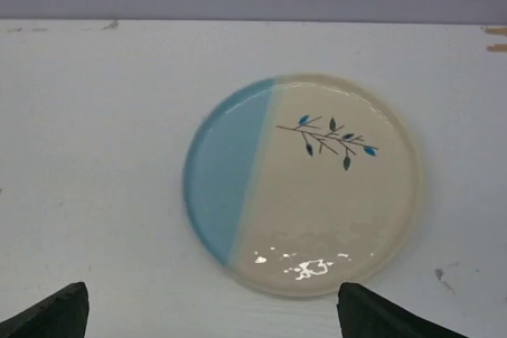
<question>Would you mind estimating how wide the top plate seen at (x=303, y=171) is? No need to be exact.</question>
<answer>21 cm</answer>
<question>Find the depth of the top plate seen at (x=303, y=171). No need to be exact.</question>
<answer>41 cm</answer>
